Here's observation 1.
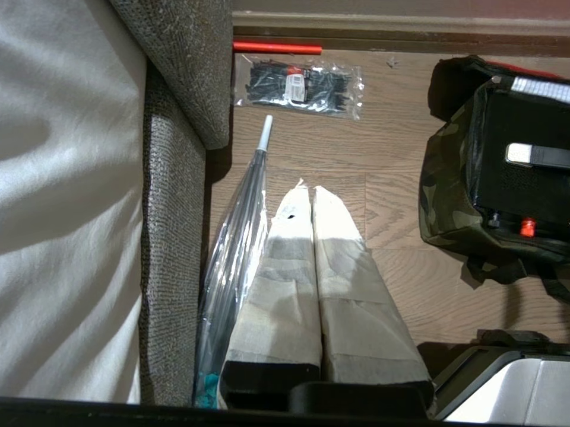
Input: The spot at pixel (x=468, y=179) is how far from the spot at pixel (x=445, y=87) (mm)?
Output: ~213 millimetres
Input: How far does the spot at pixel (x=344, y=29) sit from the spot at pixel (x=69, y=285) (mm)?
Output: ~639 millimetres
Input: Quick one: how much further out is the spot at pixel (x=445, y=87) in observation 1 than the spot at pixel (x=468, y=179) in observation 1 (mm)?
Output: ~129 millimetres
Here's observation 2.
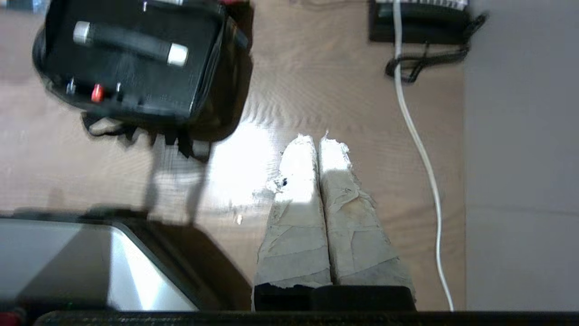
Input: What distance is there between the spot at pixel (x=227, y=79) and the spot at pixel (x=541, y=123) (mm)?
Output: ~525 millimetres
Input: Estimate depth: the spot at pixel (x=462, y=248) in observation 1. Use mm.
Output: ~630 millimetres
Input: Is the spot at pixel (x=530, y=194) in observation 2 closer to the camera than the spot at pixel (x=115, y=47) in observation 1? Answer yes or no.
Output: no
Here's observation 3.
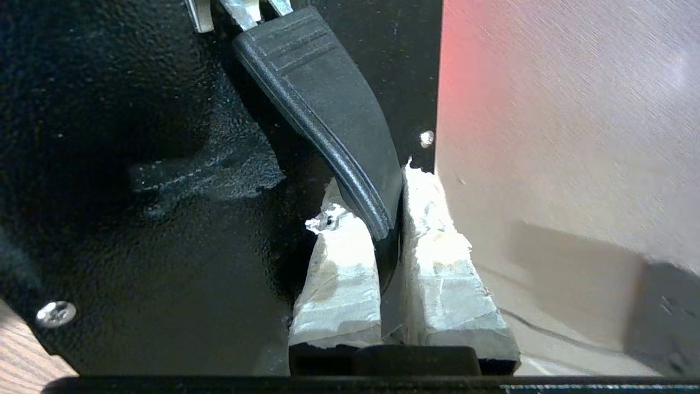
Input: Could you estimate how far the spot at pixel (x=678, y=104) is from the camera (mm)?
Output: ~229 millimetres
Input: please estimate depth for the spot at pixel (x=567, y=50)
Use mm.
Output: ~254 millimetres
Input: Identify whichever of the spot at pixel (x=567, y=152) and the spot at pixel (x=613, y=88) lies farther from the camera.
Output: the spot at pixel (x=567, y=152)
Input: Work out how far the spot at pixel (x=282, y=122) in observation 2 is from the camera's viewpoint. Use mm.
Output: ~647 millimetres
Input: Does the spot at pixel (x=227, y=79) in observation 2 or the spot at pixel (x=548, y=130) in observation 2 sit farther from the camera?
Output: the spot at pixel (x=227, y=79) in observation 2
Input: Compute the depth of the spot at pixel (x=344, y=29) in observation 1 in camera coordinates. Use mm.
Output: ~685 millimetres
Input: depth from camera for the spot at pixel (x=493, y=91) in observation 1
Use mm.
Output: ~558 millimetres
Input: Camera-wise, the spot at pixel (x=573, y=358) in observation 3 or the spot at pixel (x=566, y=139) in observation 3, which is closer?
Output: the spot at pixel (x=566, y=139) in observation 3
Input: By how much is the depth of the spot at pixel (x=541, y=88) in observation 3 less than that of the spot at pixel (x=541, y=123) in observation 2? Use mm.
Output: 163 millimetres
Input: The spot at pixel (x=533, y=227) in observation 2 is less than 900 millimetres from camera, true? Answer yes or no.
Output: yes
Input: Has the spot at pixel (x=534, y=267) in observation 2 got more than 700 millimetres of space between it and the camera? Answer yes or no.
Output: no
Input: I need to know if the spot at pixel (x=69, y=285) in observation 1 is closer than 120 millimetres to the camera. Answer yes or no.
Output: no
